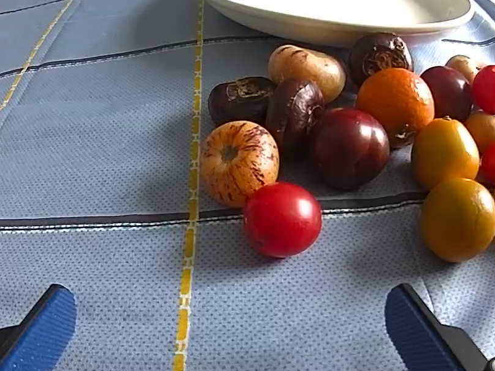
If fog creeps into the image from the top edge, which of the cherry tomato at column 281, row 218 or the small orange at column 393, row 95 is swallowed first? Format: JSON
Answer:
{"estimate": "the small orange"}
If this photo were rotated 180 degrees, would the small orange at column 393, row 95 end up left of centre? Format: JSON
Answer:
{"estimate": "yes"}
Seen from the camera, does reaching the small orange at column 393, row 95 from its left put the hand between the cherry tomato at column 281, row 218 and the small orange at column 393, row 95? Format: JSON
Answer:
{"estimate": "yes"}
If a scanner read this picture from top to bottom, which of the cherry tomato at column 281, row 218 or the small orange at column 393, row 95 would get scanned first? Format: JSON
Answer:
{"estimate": "the small orange"}
